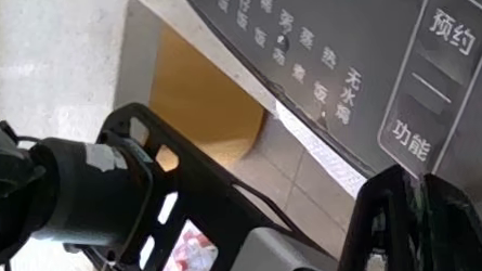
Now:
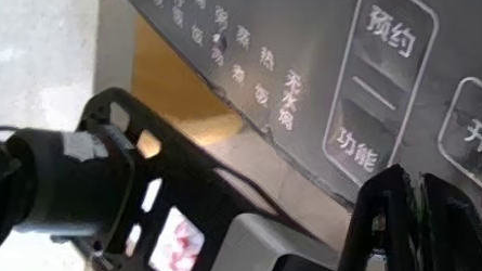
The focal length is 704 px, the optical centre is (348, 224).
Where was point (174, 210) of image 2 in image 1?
[189, 224]
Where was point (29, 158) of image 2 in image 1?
[53, 166]
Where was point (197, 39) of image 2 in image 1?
[260, 41]
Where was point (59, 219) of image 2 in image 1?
[76, 227]
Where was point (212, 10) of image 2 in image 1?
[278, 14]
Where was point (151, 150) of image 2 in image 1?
[169, 164]
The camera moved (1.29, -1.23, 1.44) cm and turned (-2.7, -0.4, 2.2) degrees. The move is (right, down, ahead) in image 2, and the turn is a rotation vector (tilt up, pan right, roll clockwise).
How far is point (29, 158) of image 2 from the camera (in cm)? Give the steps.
Match in image 1: (53, 166)
Lens distortion: small
Corrected for the turn = (53, 166) rotated by (2.7, 0.4, -2.2) degrees = (55, 144)
Disparity in x = 55 - 29 = 26 px
Pixels from centre = 55 - 348 = -293 px
Depth = (focal length × move right - pixels from centre × move ahead) / disparity = (704 × 1.29 - (-293) × 1.44) / 26 = (908.16 - (-421.92)) / 26 = 1330.08 / 26 = 51.2 cm
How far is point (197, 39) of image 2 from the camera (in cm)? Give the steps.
Match in image 1: (260, 41)
Lens distortion: small
Corrected for the turn = (260, 41) rotated by (2.7, 0.4, -2.2) degrees = (256, 9)
Disparity in x = 256 - 197 = 59 px
Pixels from centre = 256 - 348 = -92 px
Depth = (focal length × move right - pixels from centre × move ahead) / disparity = (704 × 1.29 - (-92) × 1.44) / 59 = (908.16 - (-132.48)) / 59 = 1040.64 / 59 = 17.6 cm
